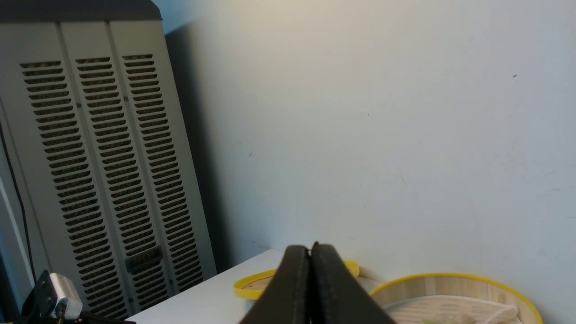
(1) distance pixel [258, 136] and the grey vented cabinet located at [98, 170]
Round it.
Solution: around 42 centimeters
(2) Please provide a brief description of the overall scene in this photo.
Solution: The photo shows a pale surface against a plain, light-coloured wall, with a tall grey unit bearing rows of dark slots standing on the left. Two rounded, shallow items with yellow rims rest towards the bottom of the view, partly hidden by the dark gripper in the foreground. Another dark mechanical part is visible at the lower left edge.
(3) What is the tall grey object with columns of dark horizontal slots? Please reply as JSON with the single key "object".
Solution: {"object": "vented cabinet"}
